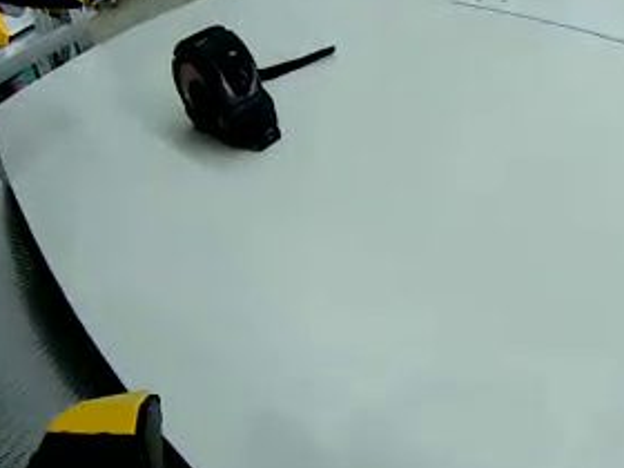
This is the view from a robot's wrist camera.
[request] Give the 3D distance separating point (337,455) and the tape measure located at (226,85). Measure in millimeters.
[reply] 262 millimeters.
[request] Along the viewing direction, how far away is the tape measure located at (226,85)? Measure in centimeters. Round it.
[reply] 34 centimeters.
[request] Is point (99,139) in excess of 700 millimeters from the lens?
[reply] No.
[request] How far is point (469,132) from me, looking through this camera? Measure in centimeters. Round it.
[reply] 34 centimeters.
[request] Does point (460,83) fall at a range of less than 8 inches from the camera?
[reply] No.
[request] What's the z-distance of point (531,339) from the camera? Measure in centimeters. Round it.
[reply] 21 centimeters.
